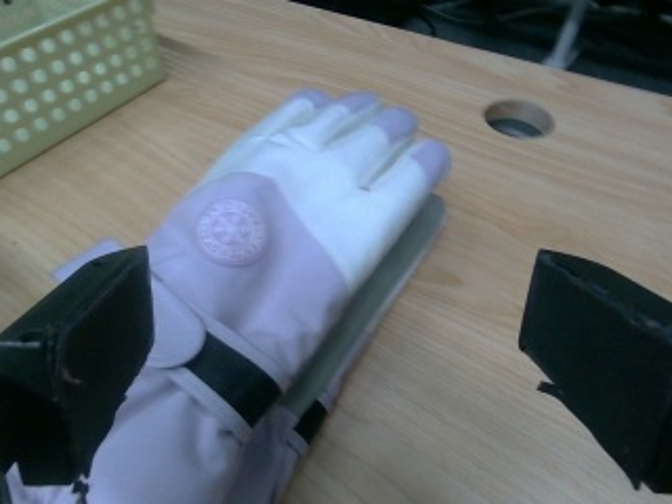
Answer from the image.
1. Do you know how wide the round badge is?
0.026 m
